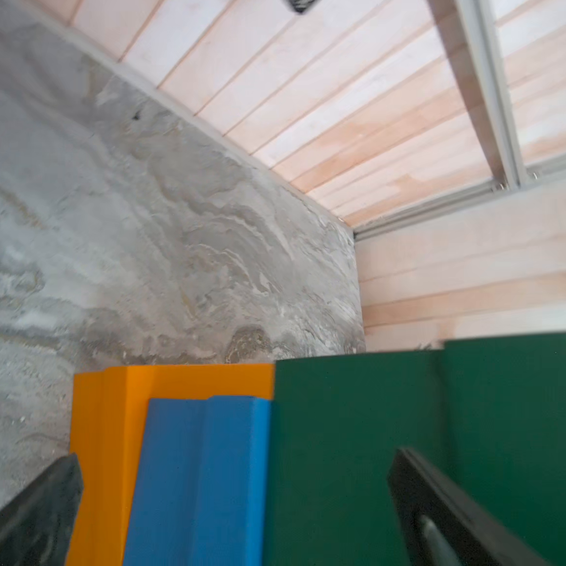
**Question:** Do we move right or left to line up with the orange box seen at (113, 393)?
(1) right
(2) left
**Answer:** 2

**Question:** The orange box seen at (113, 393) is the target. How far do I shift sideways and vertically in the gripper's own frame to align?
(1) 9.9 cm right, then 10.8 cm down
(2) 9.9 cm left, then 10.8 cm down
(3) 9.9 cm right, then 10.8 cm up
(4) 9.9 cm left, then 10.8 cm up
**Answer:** 2

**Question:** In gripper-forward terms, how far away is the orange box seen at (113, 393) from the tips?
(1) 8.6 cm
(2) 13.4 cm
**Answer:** 2

